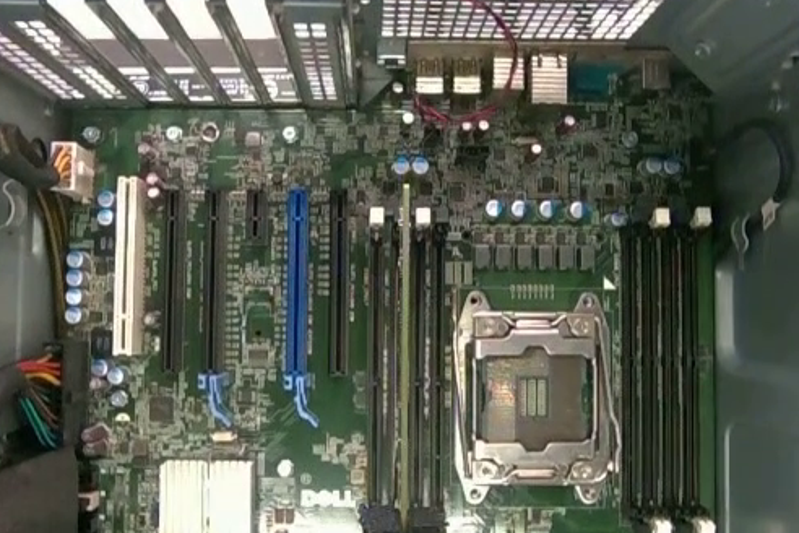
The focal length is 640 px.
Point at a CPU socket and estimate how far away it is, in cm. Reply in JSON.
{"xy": [536, 420], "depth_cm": 31.3}
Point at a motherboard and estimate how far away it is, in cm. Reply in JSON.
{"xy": [341, 312], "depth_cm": 31.7}
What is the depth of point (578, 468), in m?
0.309
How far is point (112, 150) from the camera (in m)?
0.322
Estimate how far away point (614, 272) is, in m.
0.319
